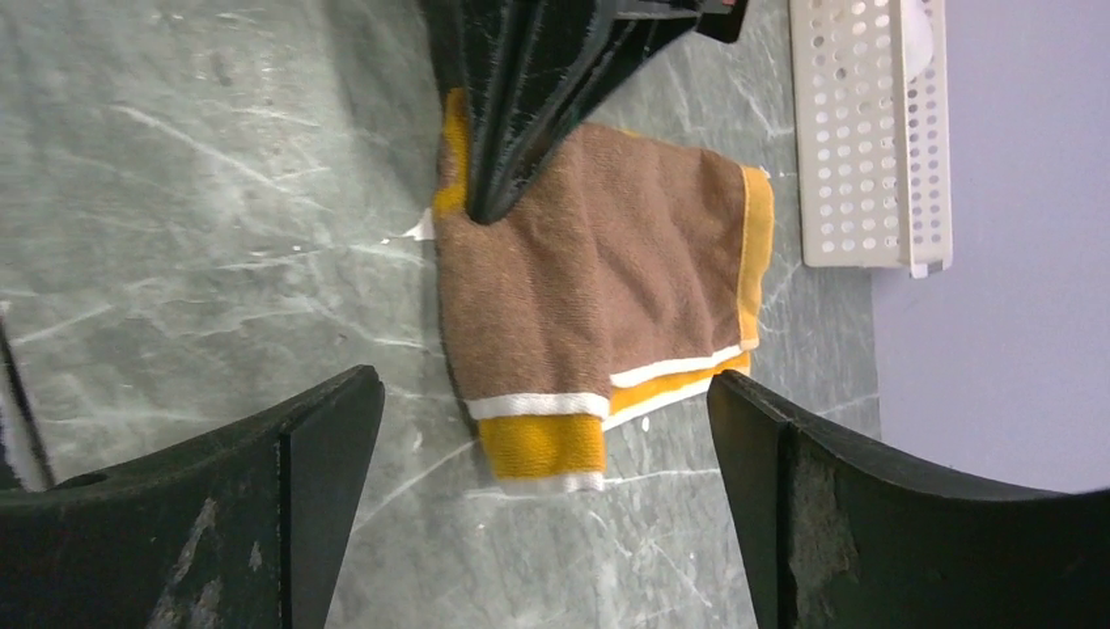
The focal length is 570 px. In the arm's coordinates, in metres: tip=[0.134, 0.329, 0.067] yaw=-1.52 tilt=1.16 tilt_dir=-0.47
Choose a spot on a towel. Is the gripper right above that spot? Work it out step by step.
Towel: pixel (626, 326)
Where the gripper would land: (407, 373)
Error right in the picture ≈ 0.098 m
Error up in the picture ≈ 0.017 m
Picture right, in the arm's axes = (cos(yaw), sin(yaw)) = (cos(-1.52), sin(-1.52)) = (0.051, -0.999)
Picture up, in the arm's axes = (-sin(yaw), cos(yaw)) = (0.999, 0.051)
Move = error right × picture right + error up × picture up = 0.098 × (0.051, -0.999) + 0.017 × (0.999, 0.051) = (0.022, -0.097) m
Target = tip + move = (0.134, 0.329) + (0.022, -0.097) = (0.156, 0.232) m
Distance to move = √(0.022² + (-0.097)²) = 0.099 m
Lined up (within 0.02 m)? 0.099 ≥ 0.02, so no
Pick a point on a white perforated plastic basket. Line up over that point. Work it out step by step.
White perforated plastic basket: pixel (872, 121)
Where the gripper would land: (407, 373)
Error right in the picture ≈ 0.363 m
Error up in the picture ≈ 0.176 m
Picture right, in the arm's axes = (cos(yaw), sin(yaw)) = (cos(-1.52), sin(-1.52)) = (0.051, -0.999)
Picture up, in the arm's axes = (-sin(yaw), cos(yaw)) = (0.999, 0.051)
Move = error right × picture right + error up × picture up = 0.363 × (0.051, -0.999) + 0.176 × (0.999, 0.051) = (0.194, -0.354) m
Target = tip + move = (0.134, 0.329) + (0.194, -0.354) = (0.328, -0.025) m
Distance to move = √(0.194² + (-0.354)²) = 0.404 m
Lined up before the move (within 0.02 m)? 0.404 ≥ 0.02, so no
